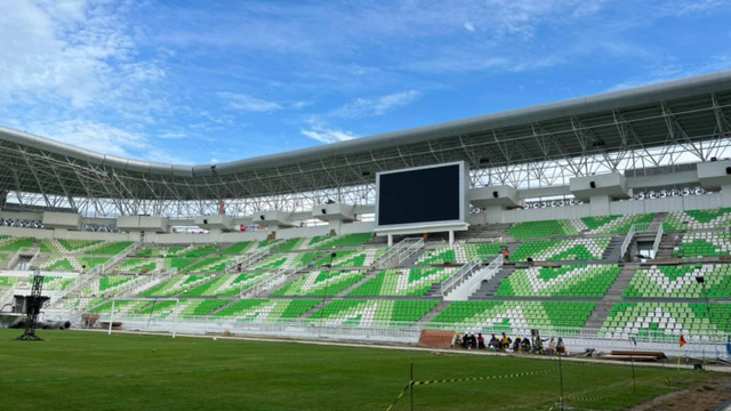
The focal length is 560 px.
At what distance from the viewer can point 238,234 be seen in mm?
70812

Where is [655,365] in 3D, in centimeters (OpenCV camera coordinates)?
(1178, 653, 2262)

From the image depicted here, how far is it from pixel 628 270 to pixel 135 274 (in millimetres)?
49127

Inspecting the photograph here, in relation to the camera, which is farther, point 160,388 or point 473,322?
point 473,322

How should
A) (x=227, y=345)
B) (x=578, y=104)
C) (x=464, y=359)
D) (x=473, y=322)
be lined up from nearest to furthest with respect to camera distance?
(x=464, y=359) < (x=227, y=345) < (x=473, y=322) < (x=578, y=104)

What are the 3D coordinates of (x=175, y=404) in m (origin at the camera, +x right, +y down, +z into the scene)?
(-3.54, 3.71, 10.34)

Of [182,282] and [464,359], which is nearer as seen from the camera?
[464,359]

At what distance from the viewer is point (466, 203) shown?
47938 mm

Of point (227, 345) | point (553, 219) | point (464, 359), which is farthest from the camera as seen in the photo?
point (553, 219)

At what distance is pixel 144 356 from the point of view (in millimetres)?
20688

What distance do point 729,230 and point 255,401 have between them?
38.1 meters

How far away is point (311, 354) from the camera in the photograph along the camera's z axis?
23969mm

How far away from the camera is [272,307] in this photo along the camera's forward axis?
142ft

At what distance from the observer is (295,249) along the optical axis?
200 ft

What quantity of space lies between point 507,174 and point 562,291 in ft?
63.8

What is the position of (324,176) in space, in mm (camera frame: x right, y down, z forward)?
(-4372, -3141, 59969)

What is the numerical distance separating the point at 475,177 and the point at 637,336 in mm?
28571

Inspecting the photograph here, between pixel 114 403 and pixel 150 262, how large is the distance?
193ft

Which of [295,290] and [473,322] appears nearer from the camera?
[473,322]

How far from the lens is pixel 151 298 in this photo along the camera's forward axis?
47.9m

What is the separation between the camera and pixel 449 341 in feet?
105

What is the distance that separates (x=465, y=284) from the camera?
39.9 m

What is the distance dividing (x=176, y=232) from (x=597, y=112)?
55.7 metres
